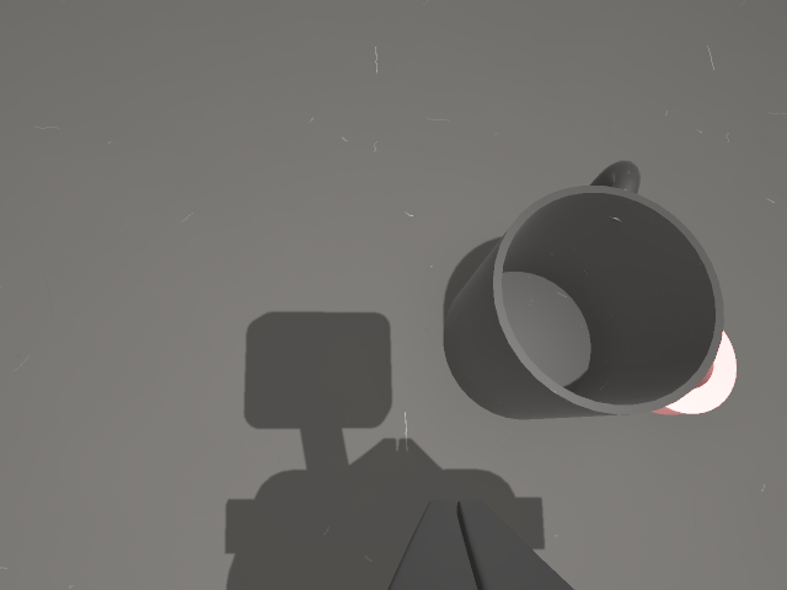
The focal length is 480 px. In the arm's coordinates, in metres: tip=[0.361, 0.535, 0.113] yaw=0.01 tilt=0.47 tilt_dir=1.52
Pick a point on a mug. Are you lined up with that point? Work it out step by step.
Mug: pixel (587, 307)
Spot straight below the gripper: (403, 470)
Error right in the picture ≈ 0.096 m
Error up in the picture ≈ 0.081 m
Picture right, in the arm's axes = (cos(yaw), sin(yaw)) = (cos(0.01), sin(0.01)) = (1.000, 0.010)
Picture up, in the arm's axes = (-sin(yaw), cos(yaw)) = (-0.010, 1.000)
Move = error right × picture right + error up × picture up = 0.096 × (1.000, 0.010) + 0.081 × (-0.010, 1.000) = (0.095, 0.082) m
New position = tip + move = (0.361, 0.535) + (0.095, 0.082) = (0.456, 0.617) m
Length of the move = √(0.095² + 0.082²) = 0.125 m
Lined up (within 0.02 m)? 0.125 ≥ 0.02, so no
